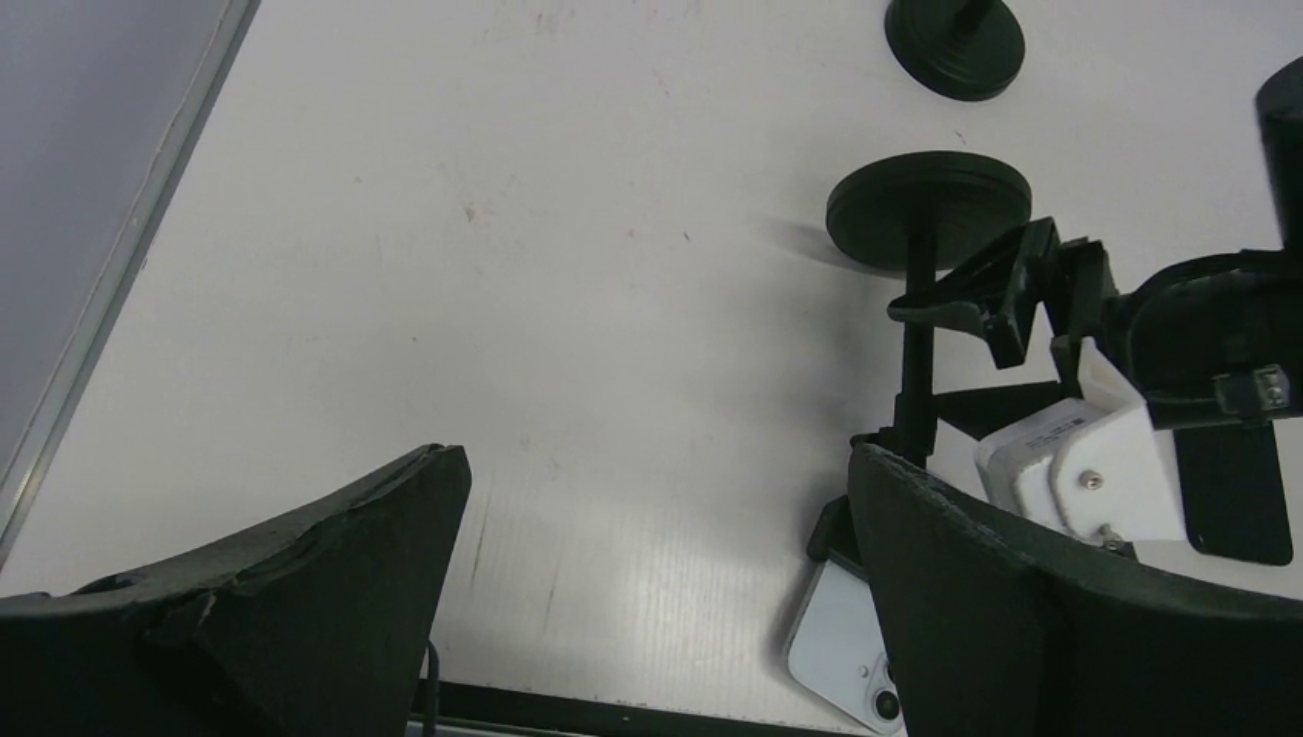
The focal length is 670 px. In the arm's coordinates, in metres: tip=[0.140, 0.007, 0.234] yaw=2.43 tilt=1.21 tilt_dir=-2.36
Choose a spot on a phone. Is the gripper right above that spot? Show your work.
Phone: pixel (839, 667)
Going straight down, the gripper lands at: (577, 548)
Offset right in the image ≈ 0.143 m
Offset up in the image ≈ -0.060 m
Image right, in the arm's axes = (cos(yaw), sin(yaw)) = (cos(2.43), sin(2.43)) = (-0.757, 0.653)
Image up, in the arm's axes = (-sin(yaw), cos(yaw)) = (-0.653, -0.757)
Move = offset right · image right + offset up · image up = 0.143 · (-0.757, 0.653) + (-0.060) · (-0.653, -0.757) = (-0.069, 0.139) m
Goal = tip + move = (0.140, 0.007) + (-0.069, 0.139) = (0.071, 0.146) m
Length of the move = √((-0.069)² + 0.139²) = 0.155 m
Lined up (within 0.02 m)? 0.155 ≥ 0.02, so no
